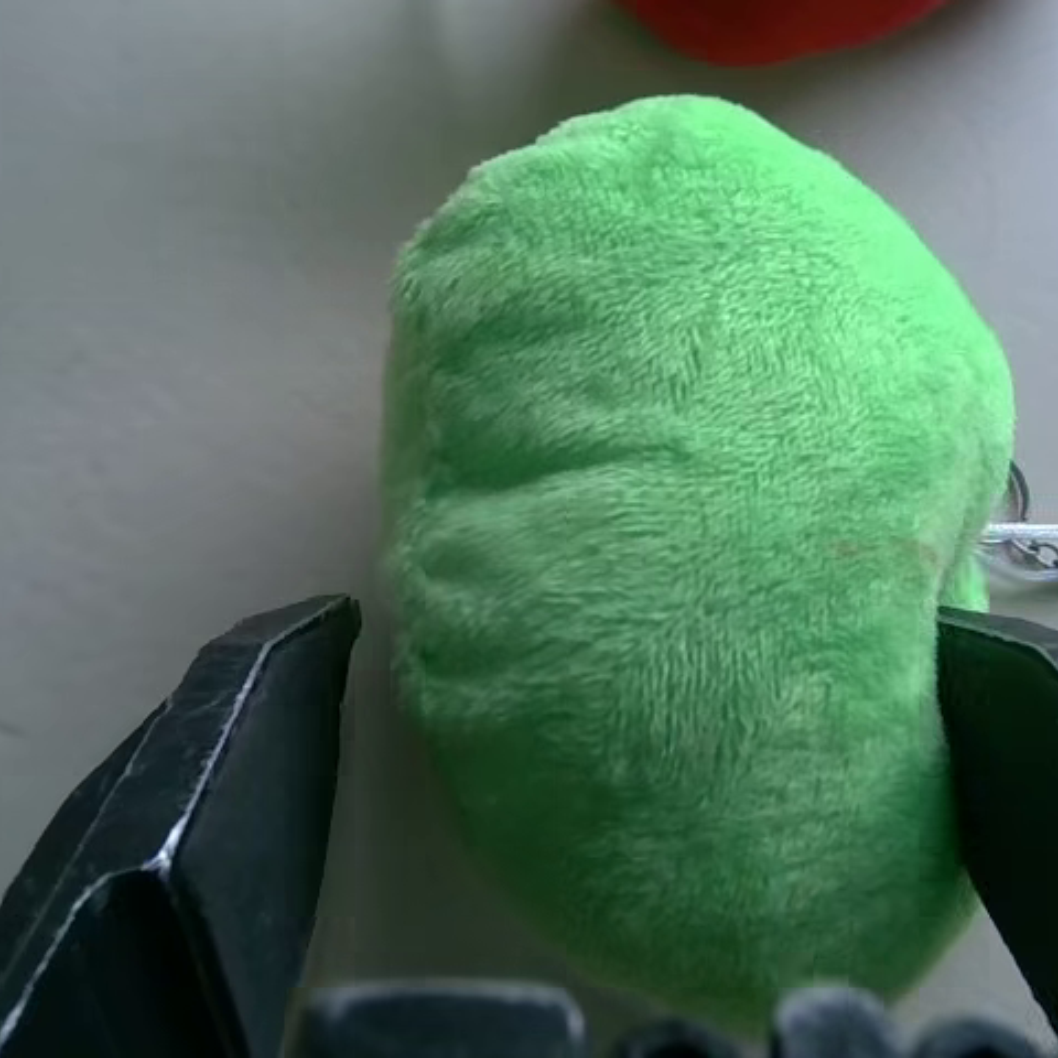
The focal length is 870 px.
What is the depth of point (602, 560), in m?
0.074
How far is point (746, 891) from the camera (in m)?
0.072
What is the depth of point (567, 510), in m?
0.077
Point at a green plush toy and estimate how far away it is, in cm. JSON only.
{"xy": [688, 552], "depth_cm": 7.4}
